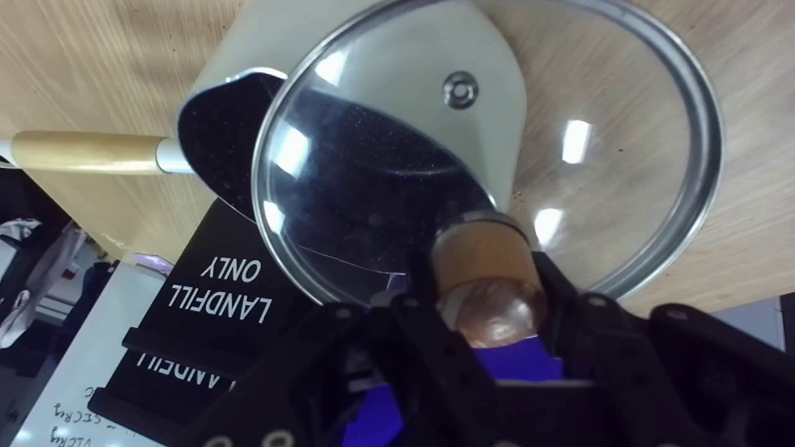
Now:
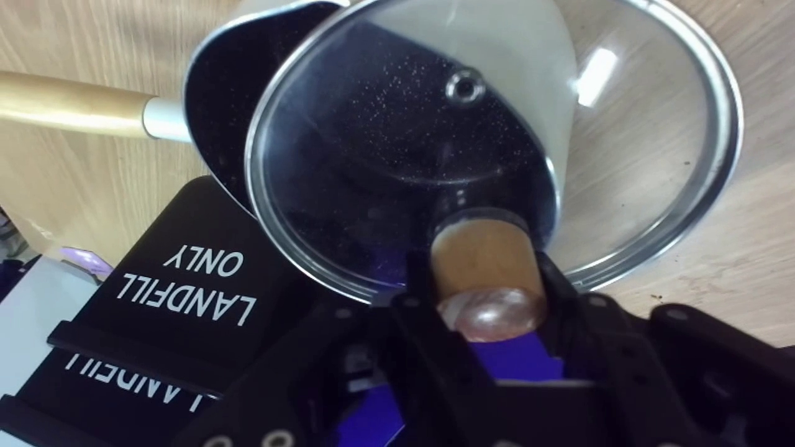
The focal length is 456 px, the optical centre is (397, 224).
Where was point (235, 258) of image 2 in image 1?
[254, 265]
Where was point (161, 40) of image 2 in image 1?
[169, 92]
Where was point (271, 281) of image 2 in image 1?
[284, 283]
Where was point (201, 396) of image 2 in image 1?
[235, 382]
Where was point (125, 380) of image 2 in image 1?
[180, 371]
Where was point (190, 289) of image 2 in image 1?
[222, 295]
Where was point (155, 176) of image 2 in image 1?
[191, 194]
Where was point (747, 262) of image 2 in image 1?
[700, 232]
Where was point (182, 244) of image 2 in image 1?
[214, 256]
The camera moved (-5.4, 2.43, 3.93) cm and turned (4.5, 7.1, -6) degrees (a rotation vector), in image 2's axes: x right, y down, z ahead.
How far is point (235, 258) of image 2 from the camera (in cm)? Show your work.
Match in image 1: (254, 265)
Lens distortion: small
With the camera's turn undone = (254, 265) rotated by (-4.5, -7.1, 6) degrees = (182, 285)
Parallax in x = 182 - 235 = -53 px
Pixels from centre = 182 - 397 = -215 px
Depth = (focal length × move right - pixels from centre × move ahead) / parallax = (456 × (-5.4) - (-215) × 3.93) / (-53) = (-2462.4 - (-844.95)) / (-53) = -1617.45 / (-53) = 30.5 cm
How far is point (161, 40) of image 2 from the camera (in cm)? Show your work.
Match in image 1: (169, 92)
Lens distortion: small
With the camera's turn undone = (169, 92) rotated by (-4.5, -7.1, 6) degrees = (114, 95)
Parallax in y = 95 - 40 = 55 px
Pixels from centre = 95 - 224 = -129 px
Depth = (focal length × move down - pixels from centre × move ahead) / parallax = (456 × 2.43 - (-129) × 3.93) / 55 = (1108.08 - (-506.97)) / 55 = 1615.05 / 55 = 29.4 cm
